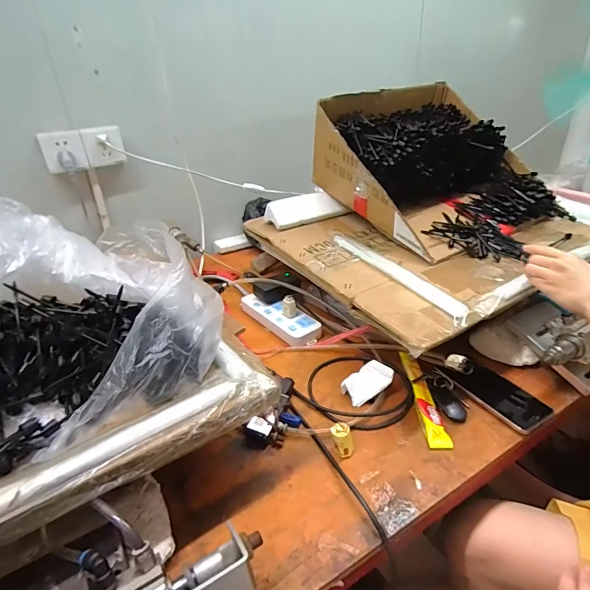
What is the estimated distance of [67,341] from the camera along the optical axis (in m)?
0.449

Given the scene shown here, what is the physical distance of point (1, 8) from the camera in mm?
704

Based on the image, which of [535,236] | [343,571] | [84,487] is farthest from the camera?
[535,236]

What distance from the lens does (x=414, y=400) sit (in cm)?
58.1

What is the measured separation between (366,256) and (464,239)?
19.7 cm

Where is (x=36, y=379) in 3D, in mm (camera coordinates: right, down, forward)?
(-299, 98, 431)

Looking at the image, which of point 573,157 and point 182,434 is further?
point 573,157

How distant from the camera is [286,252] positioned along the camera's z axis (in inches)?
30.78

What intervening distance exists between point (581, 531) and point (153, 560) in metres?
0.530

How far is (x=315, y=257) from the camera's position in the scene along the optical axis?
74.5 centimetres

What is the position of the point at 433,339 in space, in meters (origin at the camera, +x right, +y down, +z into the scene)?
(0.194, 0.063, 0.521)

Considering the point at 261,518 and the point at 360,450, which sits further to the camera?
the point at 360,450

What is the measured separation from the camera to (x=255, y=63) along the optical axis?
116.7cm

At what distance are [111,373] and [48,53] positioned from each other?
0.822 m

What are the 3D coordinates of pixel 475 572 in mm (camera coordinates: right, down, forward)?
(242, 373, 499)

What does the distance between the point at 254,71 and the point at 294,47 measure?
0.175 meters

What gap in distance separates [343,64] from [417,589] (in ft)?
5.099

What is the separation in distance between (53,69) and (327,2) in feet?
2.879

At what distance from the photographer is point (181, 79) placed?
0.976 m

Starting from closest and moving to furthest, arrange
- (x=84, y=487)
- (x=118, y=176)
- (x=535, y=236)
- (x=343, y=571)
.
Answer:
(x=84, y=487), (x=343, y=571), (x=535, y=236), (x=118, y=176)

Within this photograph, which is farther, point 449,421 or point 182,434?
point 449,421

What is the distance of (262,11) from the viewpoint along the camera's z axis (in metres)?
1.110

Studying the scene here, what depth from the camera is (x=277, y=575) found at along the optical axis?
387mm
